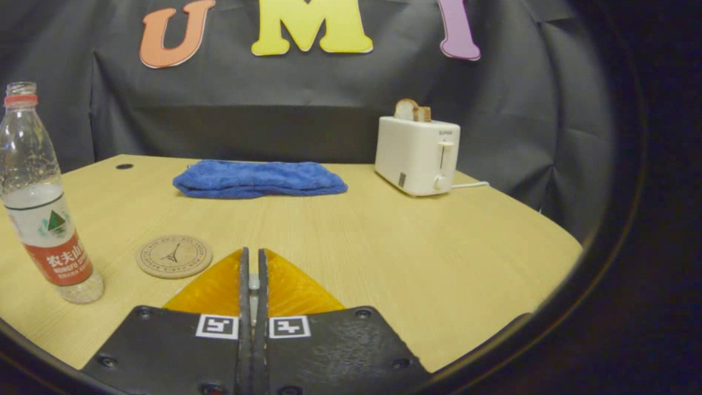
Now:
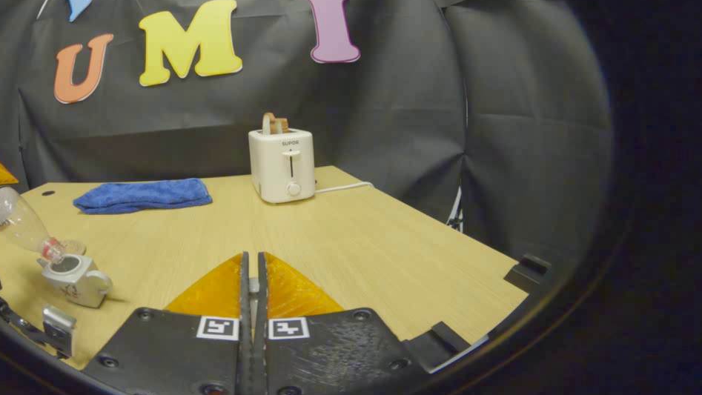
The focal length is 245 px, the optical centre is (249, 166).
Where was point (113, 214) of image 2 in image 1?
[228, 199]
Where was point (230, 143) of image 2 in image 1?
[350, 128]
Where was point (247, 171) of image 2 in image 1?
[369, 160]
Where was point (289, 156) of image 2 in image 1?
[443, 147]
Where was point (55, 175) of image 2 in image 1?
[129, 146]
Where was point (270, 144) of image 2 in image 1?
[426, 132]
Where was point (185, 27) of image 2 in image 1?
[307, 0]
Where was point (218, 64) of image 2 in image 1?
[347, 41]
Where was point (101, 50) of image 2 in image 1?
[202, 15]
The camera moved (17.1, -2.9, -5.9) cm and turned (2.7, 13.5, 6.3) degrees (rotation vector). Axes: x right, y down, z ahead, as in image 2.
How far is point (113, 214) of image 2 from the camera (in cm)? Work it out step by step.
In image 1: (228, 199)
Lens distortion: too large to triangulate
Depth by eye ≈ 46.8 cm
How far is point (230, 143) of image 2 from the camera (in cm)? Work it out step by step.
In image 1: (350, 128)
Lens distortion: too large to triangulate
Depth by eye ≈ 71.4 cm
